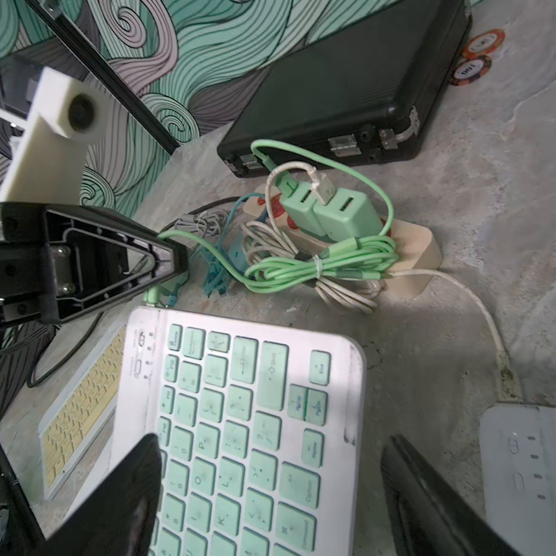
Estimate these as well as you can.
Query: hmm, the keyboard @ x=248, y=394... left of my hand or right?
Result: Left, I think.
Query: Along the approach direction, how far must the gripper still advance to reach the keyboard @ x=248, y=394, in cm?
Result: Approximately 5.1 centimetres.
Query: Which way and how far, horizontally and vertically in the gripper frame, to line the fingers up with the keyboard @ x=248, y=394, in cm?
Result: Move 1.0 centimetres left and 3.0 centimetres down.
